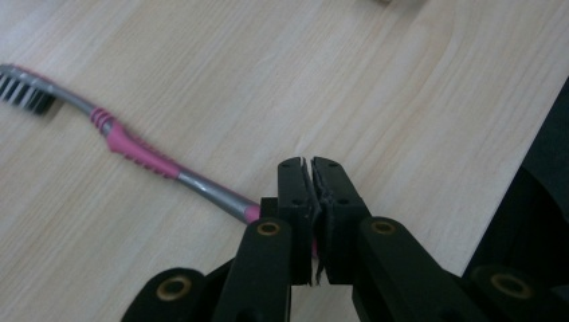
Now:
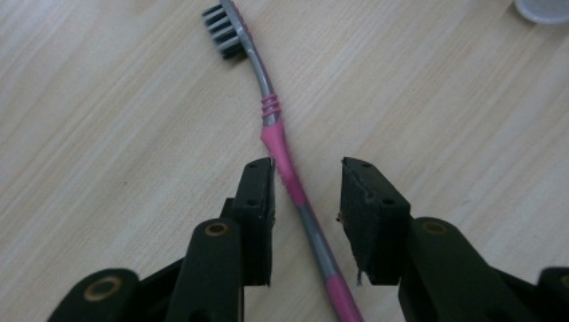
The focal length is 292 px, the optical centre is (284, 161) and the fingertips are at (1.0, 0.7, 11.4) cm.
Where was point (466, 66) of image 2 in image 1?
[327, 46]
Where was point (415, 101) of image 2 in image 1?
[279, 84]
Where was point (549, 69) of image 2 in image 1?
[406, 41]
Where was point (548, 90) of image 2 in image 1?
[407, 61]
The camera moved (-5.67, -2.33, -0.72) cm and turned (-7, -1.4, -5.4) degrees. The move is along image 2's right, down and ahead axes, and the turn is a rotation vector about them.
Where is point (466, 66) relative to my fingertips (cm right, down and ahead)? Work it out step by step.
In image 1: (327, 46)
Lens distortion: small
Corrected for the turn = (327, 46) rotated by (7, 1.4, 5.4) degrees = (350, 7)
Disparity in x = 350 - 466 = -116 px
Pixels from centre = 350 - 284 = 66 px
Depth = (focal length · move right - pixels from centre · move ahead) / disparity = (292 · (-5.67) - 66 · (-0.72)) / (-116) = (-1655.64 - (-47.52)) / (-116) = -1608.12 / (-116) = 13.9 cm
Right of the camera = (x - centre x) · depth / focal length = (466 - 284) · 13.9 / 292 = 8.7 cm
Down from the camera = (y - centre y) · depth / focal length = (66 - 161) · 13.9 / 292 = -4.5 cm
Offset = (right, down, depth) - fingertips = (8.7, -4.5, 13.9) - (1.0, 0.7, 11.4) = (7.7, -5.2, 2.5) cm
Between the fingers? no
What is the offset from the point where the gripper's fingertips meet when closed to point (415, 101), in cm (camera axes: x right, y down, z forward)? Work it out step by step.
In image 1: (279, 84)
Lens distortion: small
Corrected for the turn = (279, 84) rotated by (7, 1.4, 5.4) degrees = (295, 45)
Disparity in x = 295 - 415 = -120 px
Pixels from centre = 295 - 284 = 11 px
Depth = (focal length · move right - pixels from centre · move ahead) / disparity = (292 · (-5.67) - 11 · (-0.72)) / (-120) = (-1655.64 - (-7.92)) / (-120) = -1647.72 / (-120) = 13.7 cm
Right of the camera = (x - centre x) · depth / focal length = (415 - 284) · 13.7 / 292 = 6.1 cm
Down from the camera = (y - centre y) · depth / focal length = (101 - 161) · 13.7 / 292 = -2.8 cm
Offset = (right, down, depth) - fingertips = (6.1, -2.8, 13.7) - (1.0, 0.7, 11.4) = (5.1, -3.5, 2.3) cm
Between the fingers? no
